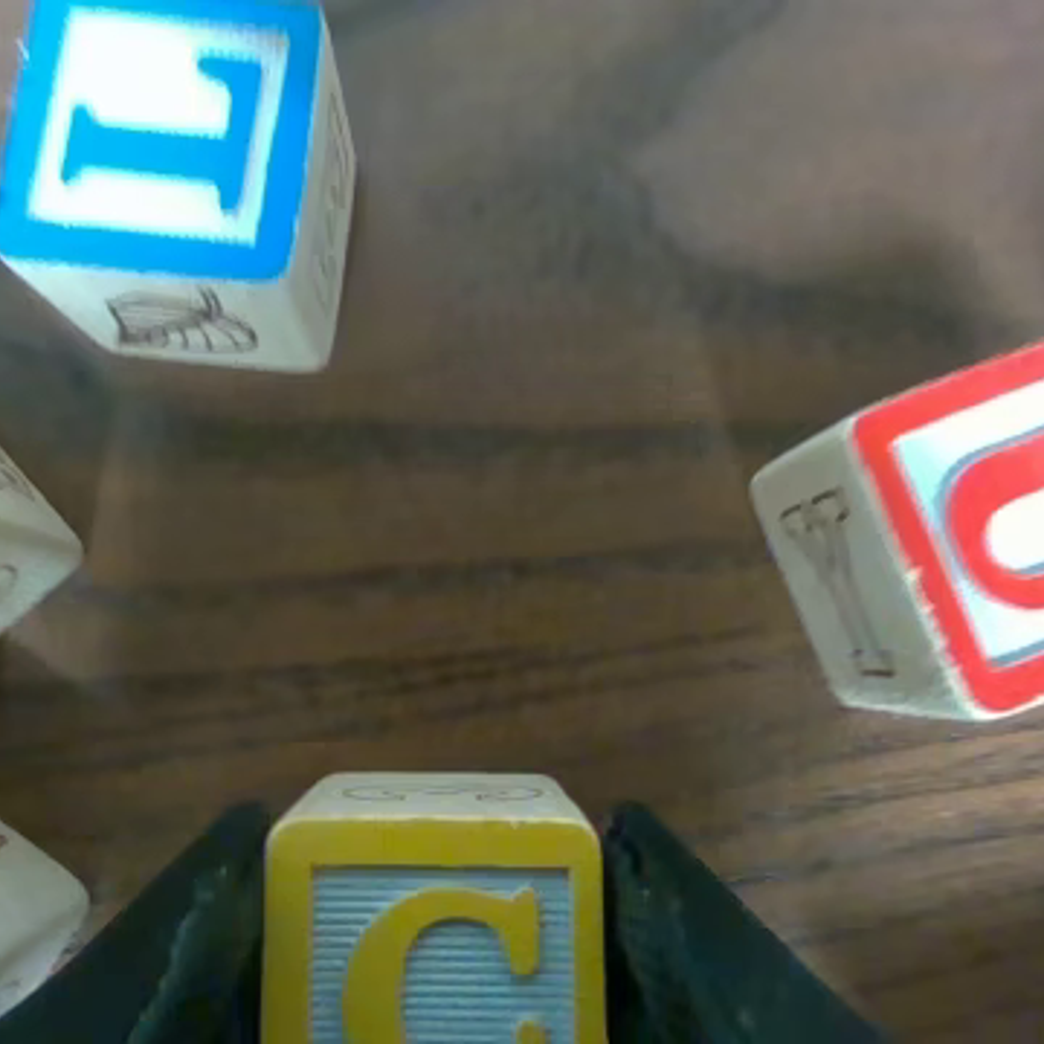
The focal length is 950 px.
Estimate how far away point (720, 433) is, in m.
0.12
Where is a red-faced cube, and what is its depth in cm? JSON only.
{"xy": [1013, 546], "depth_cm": 8.4}
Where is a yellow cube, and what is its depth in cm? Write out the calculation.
Location: (433, 914)
Opposite edges: (268, 909), (601, 909)
Size in pixels = 601 - 268 = 333 px
Real size ~ 2.8 cm
Depth = focal length * real size / size in pixels = 950 * 2.8 / 333 = 8.0 cm
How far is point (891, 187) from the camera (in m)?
0.12
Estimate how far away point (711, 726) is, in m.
0.11
